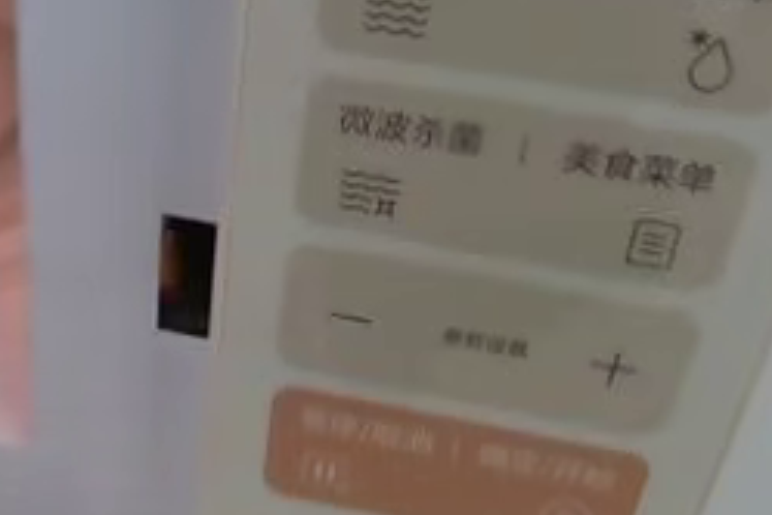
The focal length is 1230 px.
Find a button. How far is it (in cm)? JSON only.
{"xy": [407, 327], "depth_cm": 18.1}
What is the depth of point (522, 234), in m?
0.168
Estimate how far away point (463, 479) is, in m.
0.195
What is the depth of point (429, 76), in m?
0.159
